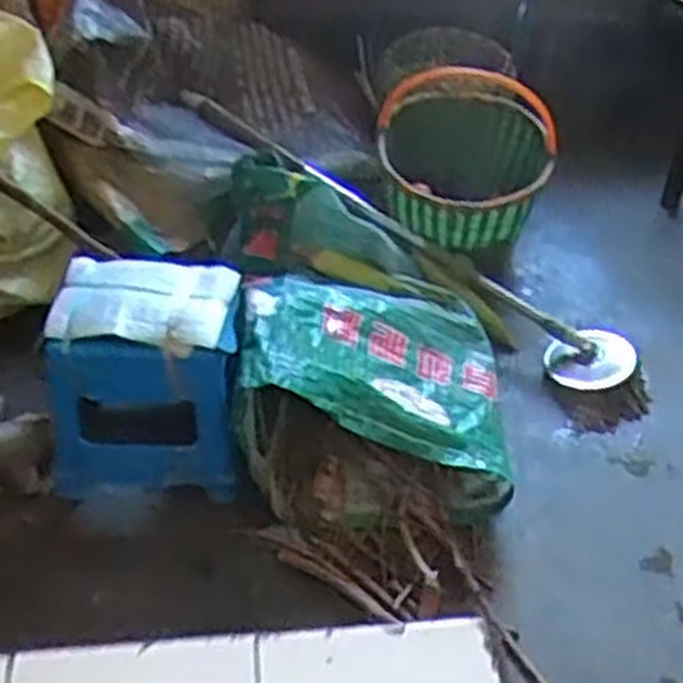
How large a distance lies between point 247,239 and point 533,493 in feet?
2.524

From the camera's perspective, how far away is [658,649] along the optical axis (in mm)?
1442

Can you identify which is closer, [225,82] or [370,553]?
[370,553]

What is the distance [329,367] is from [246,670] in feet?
3.210

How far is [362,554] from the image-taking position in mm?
1557

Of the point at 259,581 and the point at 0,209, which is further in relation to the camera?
the point at 0,209

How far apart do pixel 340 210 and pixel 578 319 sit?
0.581 m

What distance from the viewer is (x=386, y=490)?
1.658 metres

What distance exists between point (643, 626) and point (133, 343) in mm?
870

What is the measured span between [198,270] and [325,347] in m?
0.242

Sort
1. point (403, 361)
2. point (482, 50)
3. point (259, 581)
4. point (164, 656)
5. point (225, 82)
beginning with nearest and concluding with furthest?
1. point (164, 656)
2. point (259, 581)
3. point (403, 361)
4. point (225, 82)
5. point (482, 50)

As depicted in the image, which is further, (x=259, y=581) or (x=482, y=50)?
(x=482, y=50)

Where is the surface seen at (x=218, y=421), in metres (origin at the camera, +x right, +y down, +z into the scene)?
(-0.189, 0.123, 1.522)

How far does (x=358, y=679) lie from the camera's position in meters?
0.610

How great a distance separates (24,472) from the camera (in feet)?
5.346

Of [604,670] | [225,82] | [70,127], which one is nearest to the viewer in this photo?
[604,670]

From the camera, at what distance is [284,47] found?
230.7cm

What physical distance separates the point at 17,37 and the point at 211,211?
1.660 ft

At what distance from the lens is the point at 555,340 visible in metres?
1.902

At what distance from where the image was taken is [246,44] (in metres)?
2.256

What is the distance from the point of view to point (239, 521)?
5.188 feet

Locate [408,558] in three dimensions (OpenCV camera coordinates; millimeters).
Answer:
(104, 335, 1525)

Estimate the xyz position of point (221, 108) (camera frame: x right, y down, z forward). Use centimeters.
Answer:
(-26.7, -52.3, 221.1)
